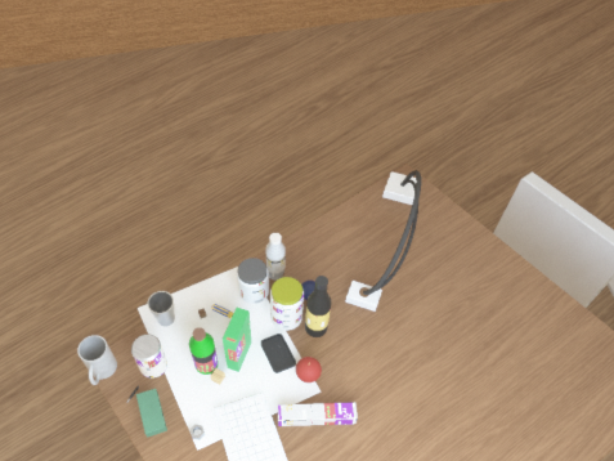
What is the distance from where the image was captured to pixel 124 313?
2.285 meters

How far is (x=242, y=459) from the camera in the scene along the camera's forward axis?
1283mm

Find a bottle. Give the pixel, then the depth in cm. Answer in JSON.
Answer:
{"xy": [276, 256], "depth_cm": 152.6}

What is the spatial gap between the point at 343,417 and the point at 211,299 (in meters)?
0.490

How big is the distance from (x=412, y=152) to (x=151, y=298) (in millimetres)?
1801

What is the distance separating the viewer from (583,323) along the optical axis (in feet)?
5.165

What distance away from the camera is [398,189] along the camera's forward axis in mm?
1797

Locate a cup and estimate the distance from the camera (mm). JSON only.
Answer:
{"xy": [160, 305], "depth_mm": 1507}

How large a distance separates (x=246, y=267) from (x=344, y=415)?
1.489 ft

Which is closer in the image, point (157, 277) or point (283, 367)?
point (283, 367)

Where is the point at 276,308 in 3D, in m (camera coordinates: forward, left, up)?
(1.438, 0.078, -0.197)

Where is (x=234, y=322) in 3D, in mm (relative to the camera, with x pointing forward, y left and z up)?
(1333, 171, -218)

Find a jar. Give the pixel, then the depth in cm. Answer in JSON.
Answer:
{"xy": [286, 303], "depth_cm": 140.7}

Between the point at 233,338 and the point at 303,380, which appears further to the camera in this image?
the point at 303,380

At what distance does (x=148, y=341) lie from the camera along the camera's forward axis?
4.445 ft

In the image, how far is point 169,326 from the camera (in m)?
1.506

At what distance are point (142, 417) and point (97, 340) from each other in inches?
9.03

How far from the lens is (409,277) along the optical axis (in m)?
1.640

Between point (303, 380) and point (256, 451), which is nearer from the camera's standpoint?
point (256, 451)

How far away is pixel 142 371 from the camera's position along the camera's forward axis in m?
1.390
